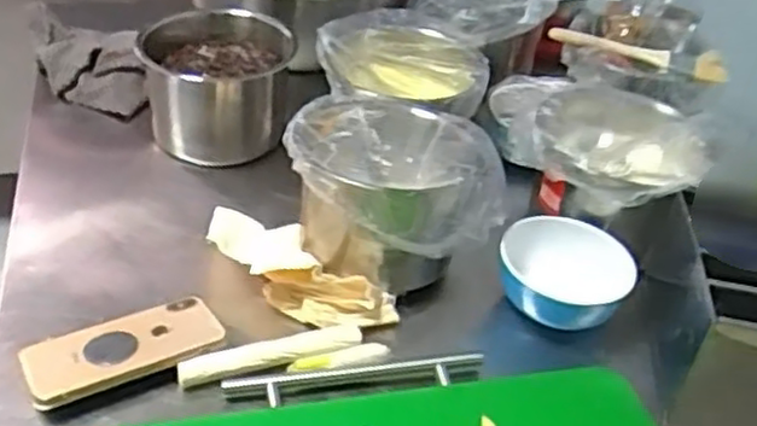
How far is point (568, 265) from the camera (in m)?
0.670
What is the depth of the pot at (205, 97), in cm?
86.5
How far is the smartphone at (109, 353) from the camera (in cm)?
61.1
